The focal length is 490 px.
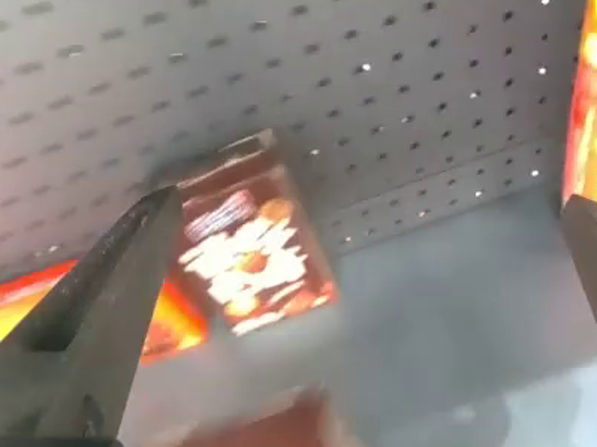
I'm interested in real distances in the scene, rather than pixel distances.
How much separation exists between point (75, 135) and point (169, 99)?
6.2 cm

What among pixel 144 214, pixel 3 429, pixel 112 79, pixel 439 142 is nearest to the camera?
pixel 3 429

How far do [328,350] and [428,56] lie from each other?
0.218 meters

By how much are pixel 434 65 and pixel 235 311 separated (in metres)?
0.229

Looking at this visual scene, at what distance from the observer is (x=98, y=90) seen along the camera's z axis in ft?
0.960

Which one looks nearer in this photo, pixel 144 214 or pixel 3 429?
pixel 3 429

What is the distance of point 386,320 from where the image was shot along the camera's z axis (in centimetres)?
36.9

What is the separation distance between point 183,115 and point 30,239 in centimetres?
14.7

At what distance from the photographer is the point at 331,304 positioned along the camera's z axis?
39.4cm

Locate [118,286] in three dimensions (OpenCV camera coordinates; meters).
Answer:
(-0.033, 0.012, 0.094)

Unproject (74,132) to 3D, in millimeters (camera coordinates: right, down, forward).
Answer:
(-135, -55, 308)

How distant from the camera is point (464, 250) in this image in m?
0.389

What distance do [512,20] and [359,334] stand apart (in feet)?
0.783

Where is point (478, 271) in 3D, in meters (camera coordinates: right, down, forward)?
(0.140, 0.038, 0.373)

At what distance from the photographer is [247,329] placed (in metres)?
0.398

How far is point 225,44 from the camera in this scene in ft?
0.938

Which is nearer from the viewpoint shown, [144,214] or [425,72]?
[144,214]

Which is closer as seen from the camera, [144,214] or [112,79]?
[144,214]

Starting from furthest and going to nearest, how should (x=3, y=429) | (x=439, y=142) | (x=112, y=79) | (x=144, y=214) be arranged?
(x=439, y=142) → (x=112, y=79) → (x=144, y=214) → (x=3, y=429)

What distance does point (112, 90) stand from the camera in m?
0.294

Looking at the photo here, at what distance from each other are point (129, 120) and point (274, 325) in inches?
7.42

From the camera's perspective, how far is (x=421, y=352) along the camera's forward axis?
0.344 metres

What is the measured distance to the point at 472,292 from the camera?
0.363m
